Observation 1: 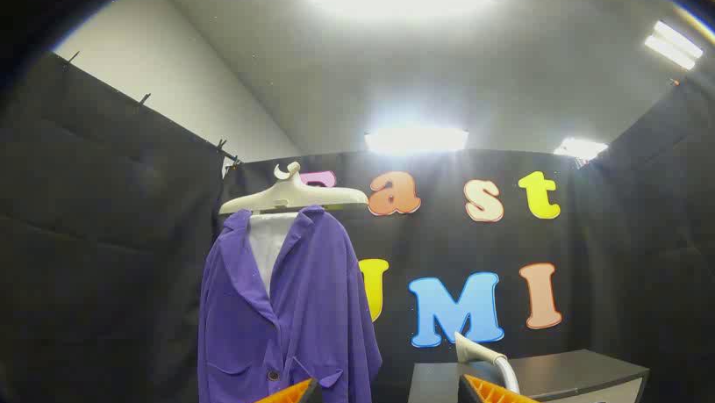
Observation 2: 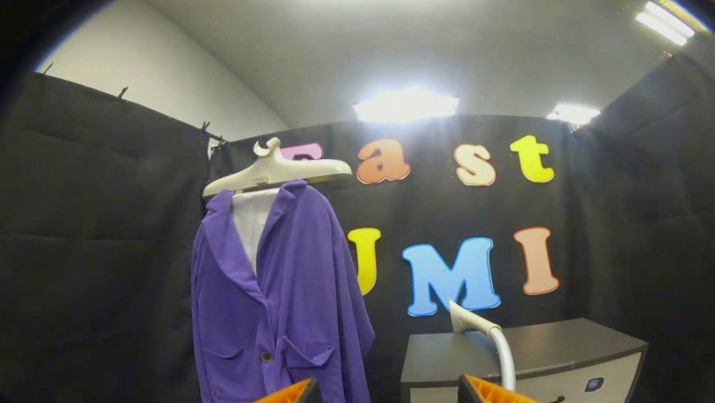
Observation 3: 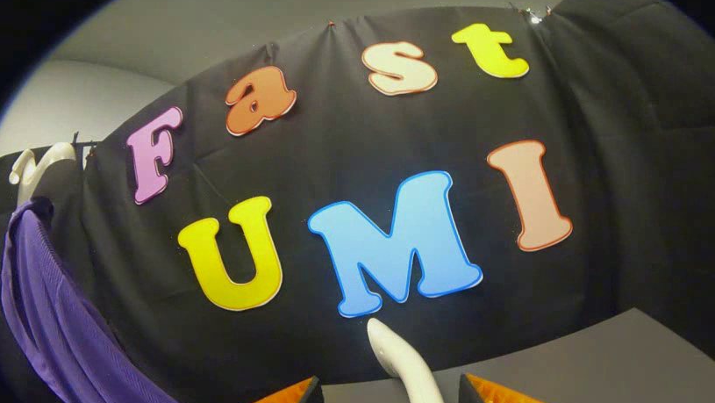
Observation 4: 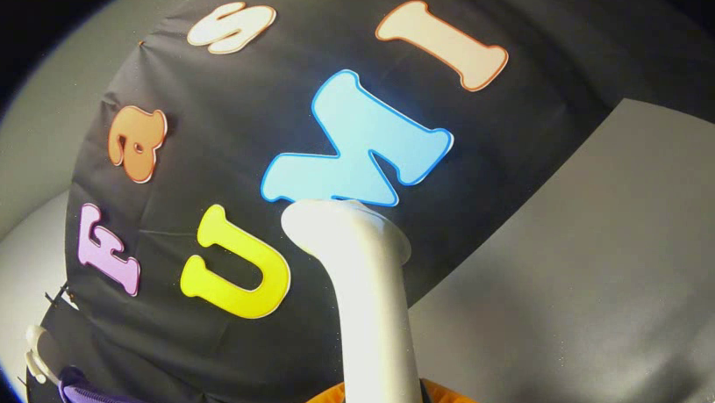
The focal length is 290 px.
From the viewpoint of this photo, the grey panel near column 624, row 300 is 12.6 centimetres away.
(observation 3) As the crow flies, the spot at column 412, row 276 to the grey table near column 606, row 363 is 48.6 centimetres.
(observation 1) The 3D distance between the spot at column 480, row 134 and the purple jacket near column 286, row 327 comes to 344.8 centimetres.
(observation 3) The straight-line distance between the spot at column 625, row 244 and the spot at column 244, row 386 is 117.3 centimetres.
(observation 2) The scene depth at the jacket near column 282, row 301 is 49.5 centimetres.
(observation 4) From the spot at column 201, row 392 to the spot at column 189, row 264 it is 62.2 centimetres.
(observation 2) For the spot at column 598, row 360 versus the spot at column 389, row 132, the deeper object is the spot at column 389, row 132.
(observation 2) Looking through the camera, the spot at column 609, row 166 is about 88.4 centimetres away.
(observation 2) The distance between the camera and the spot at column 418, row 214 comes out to 113.2 centimetres.
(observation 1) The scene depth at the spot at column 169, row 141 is 121.8 centimetres.
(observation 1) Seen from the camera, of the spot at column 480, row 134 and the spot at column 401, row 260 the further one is the spot at column 480, row 134.
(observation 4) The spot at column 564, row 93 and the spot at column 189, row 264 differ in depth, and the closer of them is the spot at column 564, row 93.
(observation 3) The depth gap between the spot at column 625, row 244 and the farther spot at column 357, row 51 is 28.2 centimetres.
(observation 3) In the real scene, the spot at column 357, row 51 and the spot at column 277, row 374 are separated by 109.2 centimetres, point to point.
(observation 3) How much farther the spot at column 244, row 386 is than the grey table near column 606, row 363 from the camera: 47.7 centimetres.
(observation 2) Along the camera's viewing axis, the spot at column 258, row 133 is 302.9 centimetres out.
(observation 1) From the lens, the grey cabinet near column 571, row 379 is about 34.2 centimetres away.
